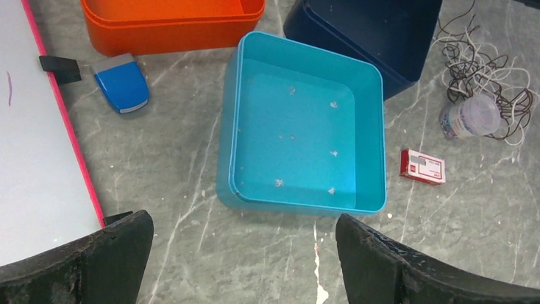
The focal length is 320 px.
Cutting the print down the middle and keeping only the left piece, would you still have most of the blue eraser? yes
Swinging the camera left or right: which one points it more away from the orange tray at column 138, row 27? right
